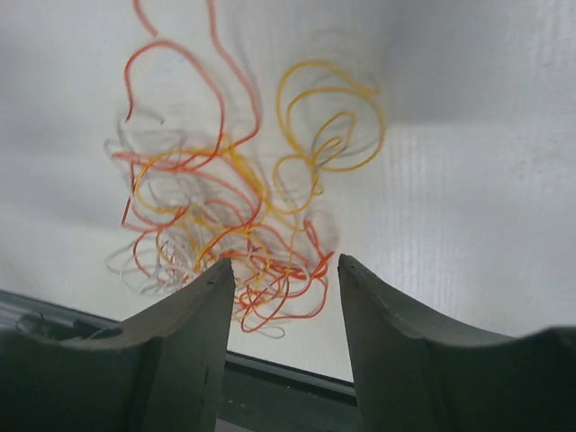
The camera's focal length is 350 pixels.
The spot at (94, 217) vs the spot at (222, 367): how much deeper into the scene is the first in meters? 0.232m
Who's farther from the camera here, the spot at (177, 81) or the spot at (361, 366)? the spot at (177, 81)
The spot at (399, 67) and the spot at (167, 380): which of them is farther from the lens? the spot at (399, 67)
How far into the scene is the spot at (511, 105), counting from the camera in meters? 0.166m
In the actual world, the spot at (361, 366) is how far from the spot at (167, 380) in meters? 0.059m
